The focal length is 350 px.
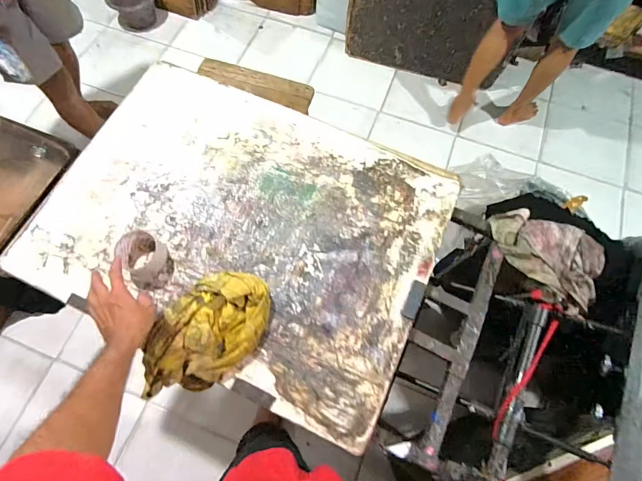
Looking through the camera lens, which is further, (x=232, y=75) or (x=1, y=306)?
(x=1, y=306)

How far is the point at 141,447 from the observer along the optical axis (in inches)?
47.49

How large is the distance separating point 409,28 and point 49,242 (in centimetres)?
179.8

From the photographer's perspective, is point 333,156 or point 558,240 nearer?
point 558,240

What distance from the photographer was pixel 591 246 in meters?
0.661

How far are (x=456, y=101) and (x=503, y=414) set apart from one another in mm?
1494

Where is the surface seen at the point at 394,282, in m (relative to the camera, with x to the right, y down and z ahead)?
(0.146, 0.085, 0.703)

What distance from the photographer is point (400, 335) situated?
667 mm

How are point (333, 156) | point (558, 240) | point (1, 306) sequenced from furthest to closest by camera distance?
point (1, 306) > point (333, 156) > point (558, 240)

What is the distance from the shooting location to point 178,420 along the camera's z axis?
48.92 inches

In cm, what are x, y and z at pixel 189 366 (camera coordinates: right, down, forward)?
(-23.7, 22.6, 61.6)

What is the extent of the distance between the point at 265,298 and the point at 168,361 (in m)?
0.203

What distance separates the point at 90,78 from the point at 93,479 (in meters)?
2.291

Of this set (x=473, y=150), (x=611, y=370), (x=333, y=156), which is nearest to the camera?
(x=611, y=370)

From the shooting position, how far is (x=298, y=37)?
6.754ft

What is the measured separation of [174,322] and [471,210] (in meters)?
1.431

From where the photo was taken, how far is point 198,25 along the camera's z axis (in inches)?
76.86

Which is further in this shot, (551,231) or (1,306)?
(1,306)

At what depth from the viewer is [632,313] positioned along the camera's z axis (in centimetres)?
62.9

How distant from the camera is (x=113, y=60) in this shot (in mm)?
1972

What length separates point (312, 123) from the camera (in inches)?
32.69

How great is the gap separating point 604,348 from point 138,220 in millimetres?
908

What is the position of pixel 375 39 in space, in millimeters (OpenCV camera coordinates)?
(279, -1033, 1831)
